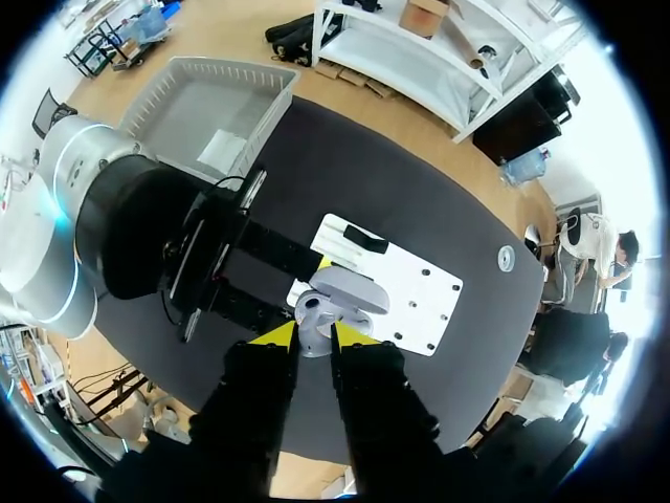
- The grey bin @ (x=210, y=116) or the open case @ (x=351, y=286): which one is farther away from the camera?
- The grey bin.
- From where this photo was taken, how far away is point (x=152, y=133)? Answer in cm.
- 33.8cm.
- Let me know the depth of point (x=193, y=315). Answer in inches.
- 4.9in.
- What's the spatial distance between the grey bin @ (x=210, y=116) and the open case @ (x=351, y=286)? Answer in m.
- 0.442m.
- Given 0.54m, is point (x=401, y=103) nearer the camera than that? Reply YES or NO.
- NO.
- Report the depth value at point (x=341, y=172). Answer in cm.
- 36.8cm.
